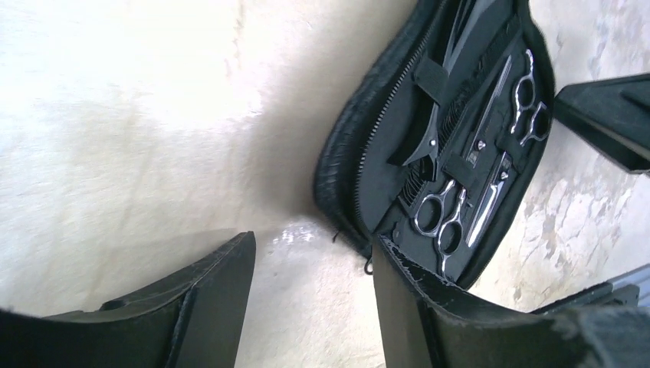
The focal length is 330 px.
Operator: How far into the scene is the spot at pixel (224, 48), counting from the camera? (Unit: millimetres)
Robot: 142
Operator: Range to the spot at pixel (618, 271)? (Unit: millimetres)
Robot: 445
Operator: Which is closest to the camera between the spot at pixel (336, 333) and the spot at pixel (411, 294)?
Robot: spot at pixel (411, 294)
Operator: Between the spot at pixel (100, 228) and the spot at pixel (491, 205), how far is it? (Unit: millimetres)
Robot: 245
